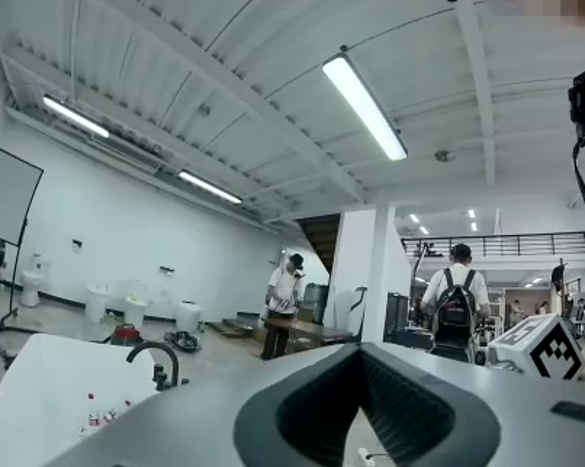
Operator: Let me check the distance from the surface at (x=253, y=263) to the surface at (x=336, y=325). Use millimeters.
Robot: 3019 mm
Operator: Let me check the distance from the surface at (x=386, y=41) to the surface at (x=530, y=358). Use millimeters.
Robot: 1964 mm
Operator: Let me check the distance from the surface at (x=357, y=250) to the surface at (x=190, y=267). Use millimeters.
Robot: 3619 mm
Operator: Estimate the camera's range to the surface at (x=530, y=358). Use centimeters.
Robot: 9.5 cm
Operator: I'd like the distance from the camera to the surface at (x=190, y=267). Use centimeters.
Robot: 490.3 cm
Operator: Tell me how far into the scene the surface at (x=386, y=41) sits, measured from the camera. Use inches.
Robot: 48.1 in
